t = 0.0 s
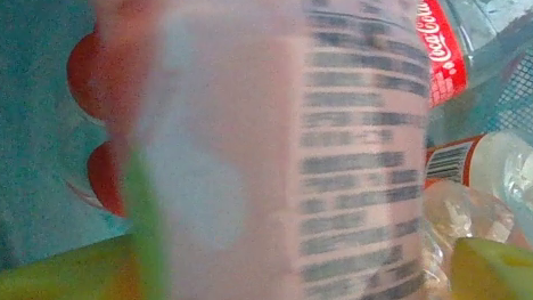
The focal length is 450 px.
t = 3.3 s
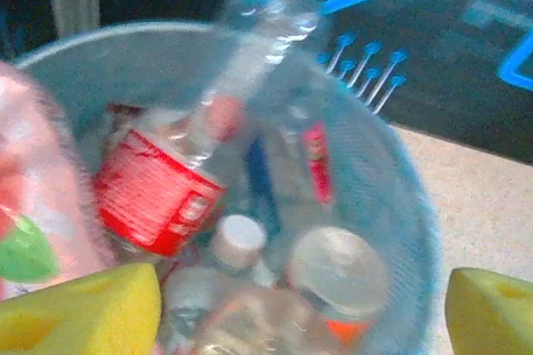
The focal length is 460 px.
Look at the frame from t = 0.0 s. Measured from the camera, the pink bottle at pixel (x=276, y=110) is 67 mm away.
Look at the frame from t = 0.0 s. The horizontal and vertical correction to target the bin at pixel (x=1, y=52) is 74 mm to the left and 34 mm up.
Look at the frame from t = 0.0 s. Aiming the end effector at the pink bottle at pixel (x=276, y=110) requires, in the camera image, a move up.
